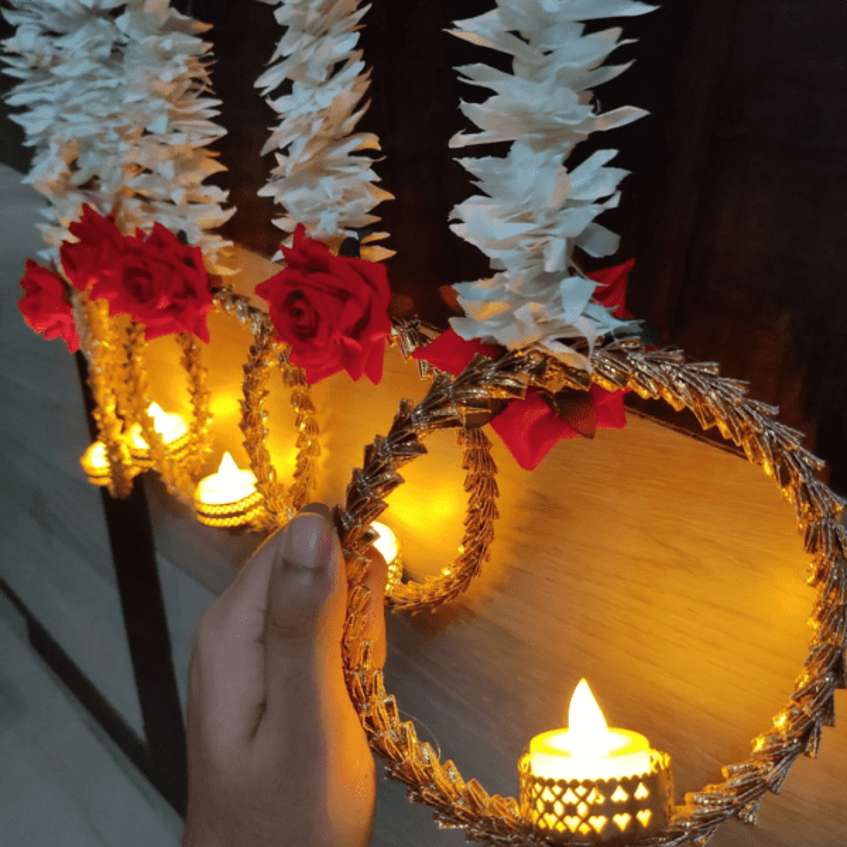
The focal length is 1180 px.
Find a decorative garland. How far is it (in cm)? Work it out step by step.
Pixel: (709, 412)
Edges: (349, 578), (844, 578)
Apparent size = 844 - 349 = 495 px
True size ≈ 13.6 cm
Distance = focal length * true size / apparent size = 1180 * 13.6 / 495 = 32.4 cm
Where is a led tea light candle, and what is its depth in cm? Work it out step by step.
Pixel: (593, 779)
Edges: (521, 758), (672, 805)
Apparent size = sqrt((672 - 521)^2 + (805 - 758)^2) = 158 px
True size ≈ 4.5 cm
Distance = focal length * true size / apparent size = 1180 * 4.5 / 158 = 33.6 cm
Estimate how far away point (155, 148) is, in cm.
47.5
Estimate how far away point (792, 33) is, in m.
0.305
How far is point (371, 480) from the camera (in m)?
0.344
